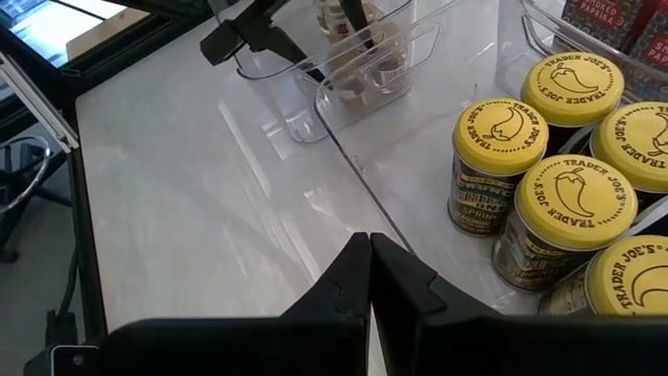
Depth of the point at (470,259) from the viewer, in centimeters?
27.0 centimeters

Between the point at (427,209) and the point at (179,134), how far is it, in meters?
0.318 meters

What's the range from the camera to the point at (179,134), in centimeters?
42.4 centimeters

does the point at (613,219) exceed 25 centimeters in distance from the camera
No

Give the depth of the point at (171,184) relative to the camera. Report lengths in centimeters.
38.7 centimeters

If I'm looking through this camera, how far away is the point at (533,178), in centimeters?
17.3 centimeters

